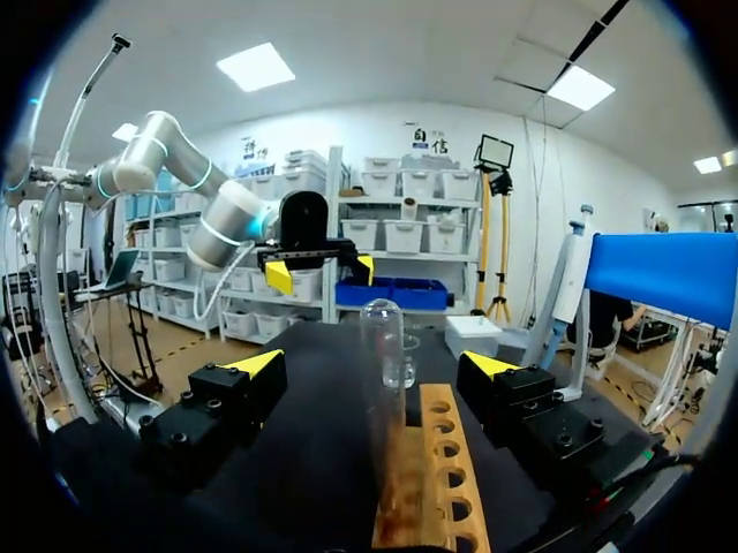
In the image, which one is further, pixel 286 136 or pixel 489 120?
pixel 286 136

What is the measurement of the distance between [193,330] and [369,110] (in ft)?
10.62

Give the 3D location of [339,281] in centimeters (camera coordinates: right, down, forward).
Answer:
(-27.7, 10.1, 195.6)

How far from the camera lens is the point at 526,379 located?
6.4cm

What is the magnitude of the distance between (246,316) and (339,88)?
244.7 cm

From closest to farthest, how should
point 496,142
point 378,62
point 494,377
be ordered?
point 494,377
point 496,142
point 378,62

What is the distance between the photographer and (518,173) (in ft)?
6.96

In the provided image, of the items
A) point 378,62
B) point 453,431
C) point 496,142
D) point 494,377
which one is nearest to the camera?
point 494,377

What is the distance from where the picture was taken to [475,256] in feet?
5.77

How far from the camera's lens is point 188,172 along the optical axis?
473 mm

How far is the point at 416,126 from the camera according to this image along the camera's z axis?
7.302ft

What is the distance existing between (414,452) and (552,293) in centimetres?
26.7

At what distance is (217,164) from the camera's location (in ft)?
8.27

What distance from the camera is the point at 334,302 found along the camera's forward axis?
1.90 meters

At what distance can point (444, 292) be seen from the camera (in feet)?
5.71

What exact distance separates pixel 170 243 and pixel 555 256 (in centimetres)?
442.0

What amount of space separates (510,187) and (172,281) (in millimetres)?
3686

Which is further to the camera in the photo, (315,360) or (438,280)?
(438,280)

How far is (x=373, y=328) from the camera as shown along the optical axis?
10.8cm

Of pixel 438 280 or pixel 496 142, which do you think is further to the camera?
pixel 438 280

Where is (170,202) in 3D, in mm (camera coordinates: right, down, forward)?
(-2825, -930, 2393)

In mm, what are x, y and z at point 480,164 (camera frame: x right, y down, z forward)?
(759, -750, 1505)

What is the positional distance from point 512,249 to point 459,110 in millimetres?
1626
